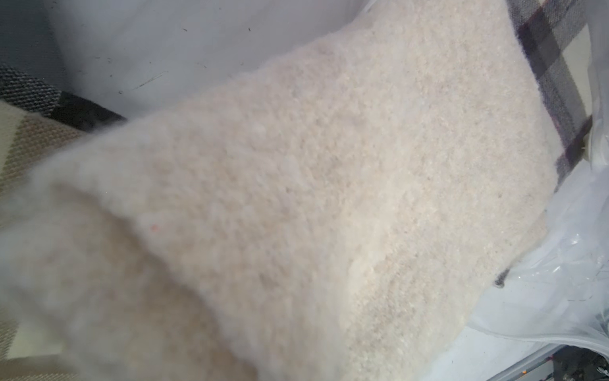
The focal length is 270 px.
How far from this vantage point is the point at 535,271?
348 millimetres

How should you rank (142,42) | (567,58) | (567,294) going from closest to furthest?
1. (142,42)
2. (567,58)
3. (567,294)

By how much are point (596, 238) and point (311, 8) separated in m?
0.45

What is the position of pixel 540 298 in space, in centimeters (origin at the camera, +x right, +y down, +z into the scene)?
(31.0, 13.3, 35.8)

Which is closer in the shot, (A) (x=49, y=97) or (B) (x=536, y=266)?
(A) (x=49, y=97)

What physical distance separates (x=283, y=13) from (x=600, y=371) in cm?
60.9

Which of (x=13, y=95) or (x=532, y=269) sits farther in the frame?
(x=532, y=269)

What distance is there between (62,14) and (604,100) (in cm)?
55.1

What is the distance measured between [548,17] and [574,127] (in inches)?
4.77

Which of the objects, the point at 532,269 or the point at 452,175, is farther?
the point at 532,269

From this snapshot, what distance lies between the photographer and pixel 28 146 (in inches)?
5.27

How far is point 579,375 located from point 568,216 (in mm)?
238

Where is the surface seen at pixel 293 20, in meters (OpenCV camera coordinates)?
(-0.010, -0.137, 0.231)

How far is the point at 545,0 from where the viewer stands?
0.29 m

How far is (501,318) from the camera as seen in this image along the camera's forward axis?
34.5cm

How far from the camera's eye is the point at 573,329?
373mm

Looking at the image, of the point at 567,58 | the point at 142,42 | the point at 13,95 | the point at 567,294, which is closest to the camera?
the point at 13,95

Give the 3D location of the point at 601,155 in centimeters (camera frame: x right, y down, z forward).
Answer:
(36.1, -4.0, 33.5)

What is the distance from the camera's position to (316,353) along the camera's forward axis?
3.90 inches

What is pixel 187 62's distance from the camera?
0.22 metres

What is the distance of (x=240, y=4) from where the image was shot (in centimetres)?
22.1

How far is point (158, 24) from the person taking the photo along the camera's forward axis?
0.683 ft

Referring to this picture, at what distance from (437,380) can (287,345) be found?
0.34 metres
